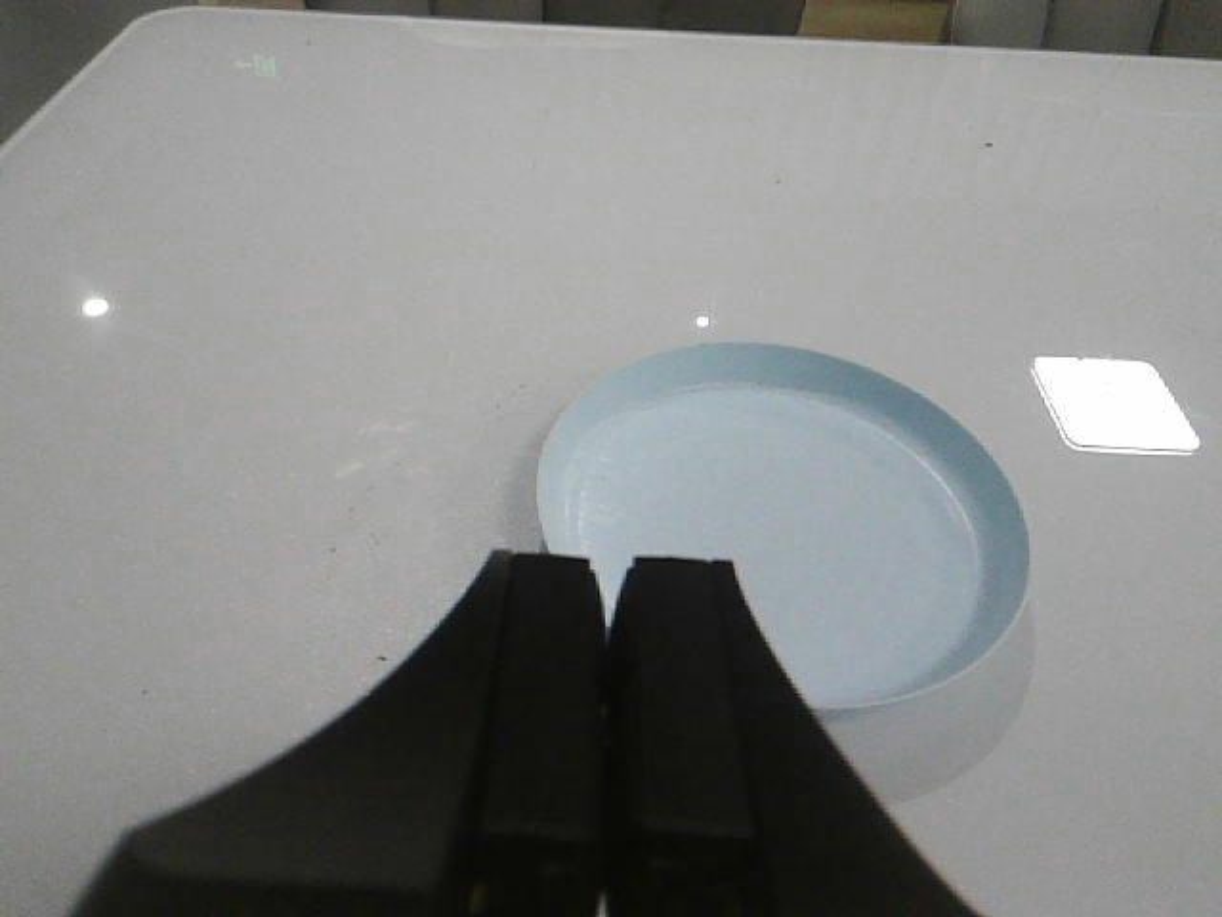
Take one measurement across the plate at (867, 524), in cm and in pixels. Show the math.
True span ~ 19.2 cm
Edge pixels: (569, 405), (1012, 619)
Span in the image = sqrt((1012 - 569)**2 + (619 - 405)**2) = 492 px
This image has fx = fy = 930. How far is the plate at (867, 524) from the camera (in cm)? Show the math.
Distance from the camera = focal length * true span / span in the image = 930 * 19.2 / 492 = 36.3 cm
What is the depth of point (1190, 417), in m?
0.435
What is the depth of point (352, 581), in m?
0.343
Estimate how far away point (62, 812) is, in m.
0.276
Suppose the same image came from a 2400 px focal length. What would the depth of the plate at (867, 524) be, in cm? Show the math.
Distance from the camera = focal length * true span / span in the image = 2400 * 19.2 / 492 = 93.7 cm
